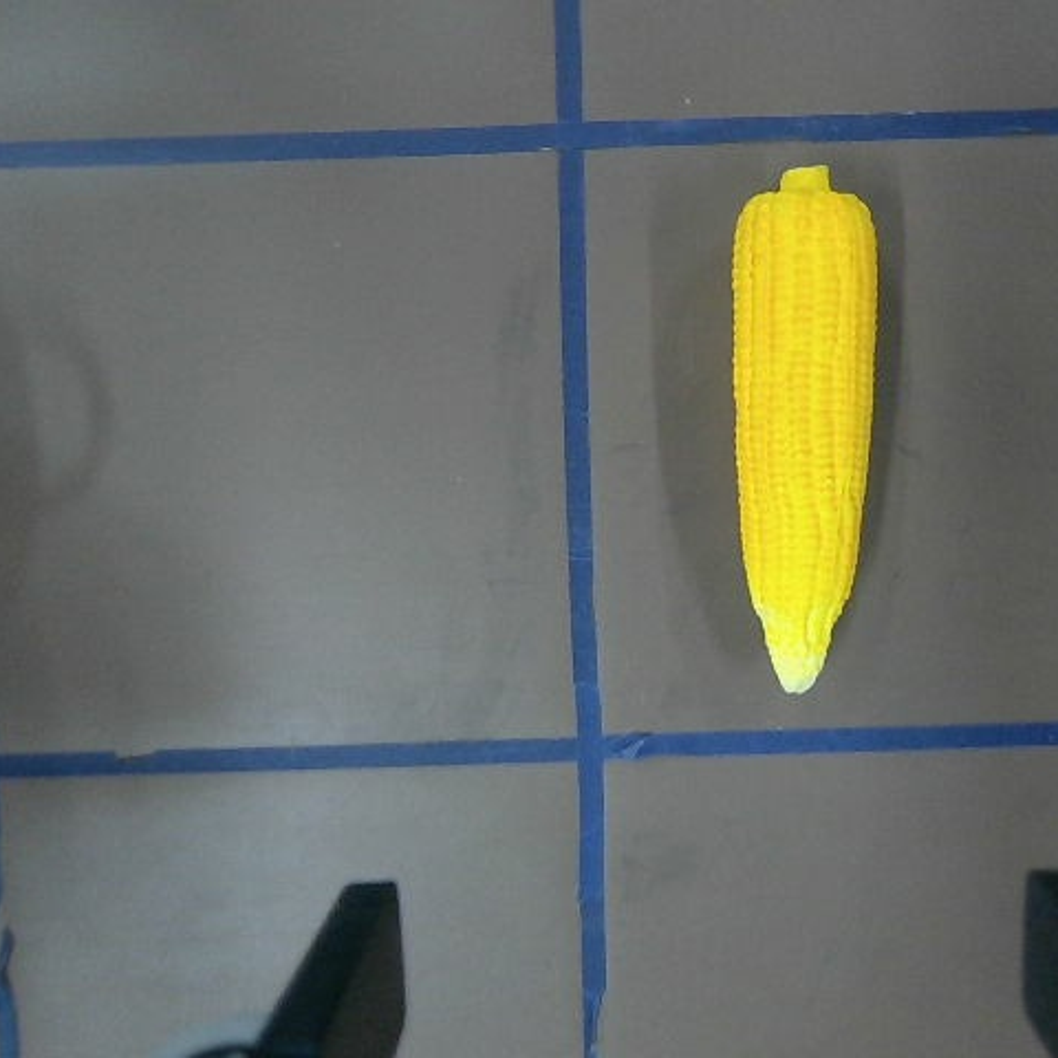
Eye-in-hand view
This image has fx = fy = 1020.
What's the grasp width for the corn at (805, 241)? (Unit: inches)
The corn at (805, 241): about 1.8 in.
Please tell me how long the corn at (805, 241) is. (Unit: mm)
It's 190 mm long.
